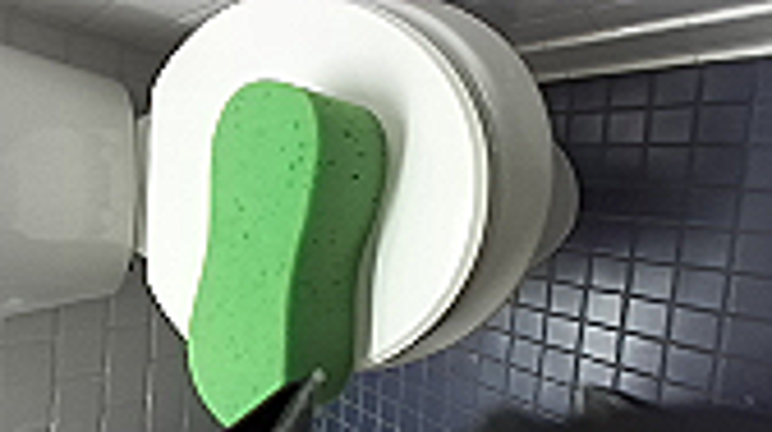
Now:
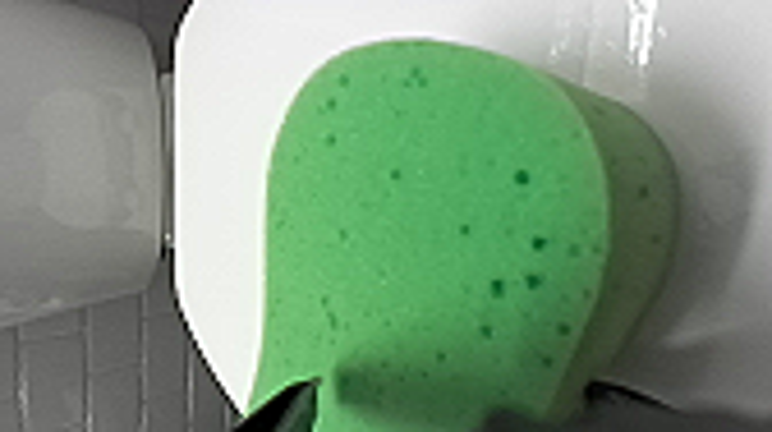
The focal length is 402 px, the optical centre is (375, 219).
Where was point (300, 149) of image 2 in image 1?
[226, 140]
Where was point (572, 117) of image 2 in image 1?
[307, 113]
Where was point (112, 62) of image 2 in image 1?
[100, 109]
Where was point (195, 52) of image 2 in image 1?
[167, 101]
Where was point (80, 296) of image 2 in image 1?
[61, 295]
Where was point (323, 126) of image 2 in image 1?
[235, 127]
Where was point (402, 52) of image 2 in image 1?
[262, 95]
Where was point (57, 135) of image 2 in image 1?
[56, 162]
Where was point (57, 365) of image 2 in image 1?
[28, 371]
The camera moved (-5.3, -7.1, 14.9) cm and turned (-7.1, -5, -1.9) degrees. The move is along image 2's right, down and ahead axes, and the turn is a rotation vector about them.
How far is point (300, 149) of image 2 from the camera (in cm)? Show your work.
Same point in image 1: (226, 140)
Lens distortion: small
Corrected for the turn = (226, 140) rotated by (7.1, 5, 1.9) degrees = (264, 85)
Parallax in y = 85 - 149 = -64 px
Pixels from centre = 85 - 219 = -134 px
Depth = (focal length * move down - pixels from centre * move ahead) / parallax = (402 * (-7.1) - (-134) * 14.9) / (-64) = (-2854.2 - (-1996.6)) / (-64) = -857.6 / (-64) = 13.4 cm
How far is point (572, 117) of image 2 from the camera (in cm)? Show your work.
Same point in image 1: (307, 113)
Lens distortion: small
Corrected for the turn = (307, 113) rotated by (7.1, 5, 1.9) degrees = (345, 57)
Parallax in x = 345 - 572 = -227 px
Pixels from centre = 345 - 375 = -30 px
Depth = (focal length * move right - pixels from centre * move ahead) / parallax = (402 * (-5.3) - (-30) * 14.9) / (-227) = (-2130.6 - (-447)) / (-227) = -1683.6 / (-227) = 7.4 cm
